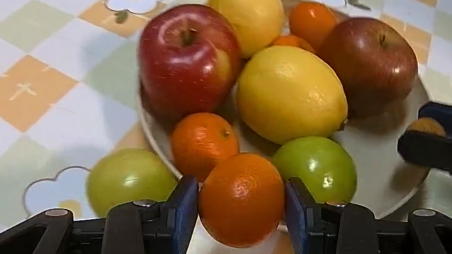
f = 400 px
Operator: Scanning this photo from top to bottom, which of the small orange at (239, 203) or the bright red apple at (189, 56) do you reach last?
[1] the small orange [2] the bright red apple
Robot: [1] the small orange
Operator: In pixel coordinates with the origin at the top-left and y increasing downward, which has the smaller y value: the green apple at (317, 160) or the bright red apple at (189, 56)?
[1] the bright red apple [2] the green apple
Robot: [1] the bright red apple
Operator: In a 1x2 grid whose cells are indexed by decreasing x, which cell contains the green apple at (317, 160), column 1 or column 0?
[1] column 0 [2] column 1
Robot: [1] column 0
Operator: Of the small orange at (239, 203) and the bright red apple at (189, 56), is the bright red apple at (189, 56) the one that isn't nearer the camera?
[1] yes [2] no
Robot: [1] yes
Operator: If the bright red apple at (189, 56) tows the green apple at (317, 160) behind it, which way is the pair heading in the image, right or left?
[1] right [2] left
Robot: [2] left
